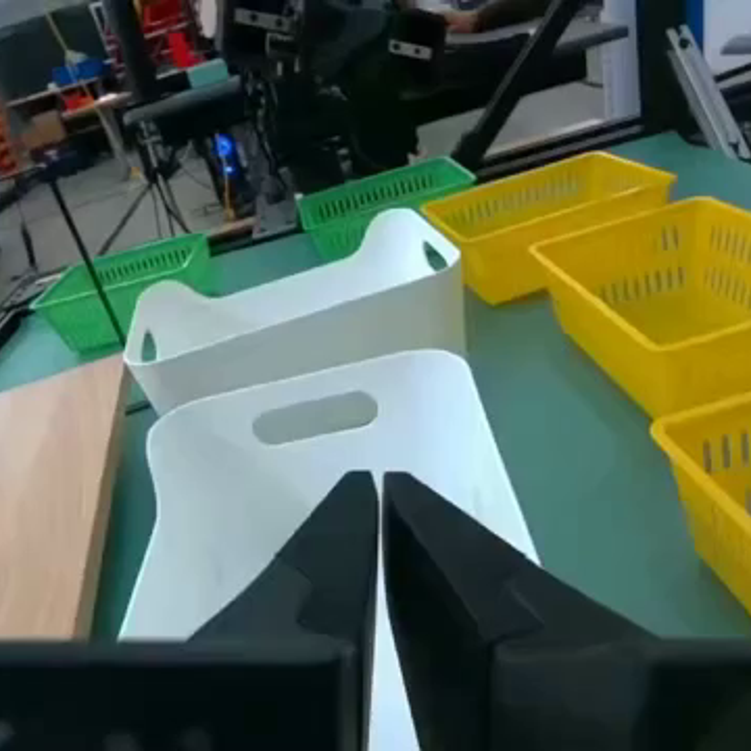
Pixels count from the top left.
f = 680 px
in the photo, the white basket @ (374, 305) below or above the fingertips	above
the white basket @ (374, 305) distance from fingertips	26.4 centimetres
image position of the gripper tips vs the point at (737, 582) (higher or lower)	higher
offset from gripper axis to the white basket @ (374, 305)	2.0 centimetres to the right; 3.1 centimetres down
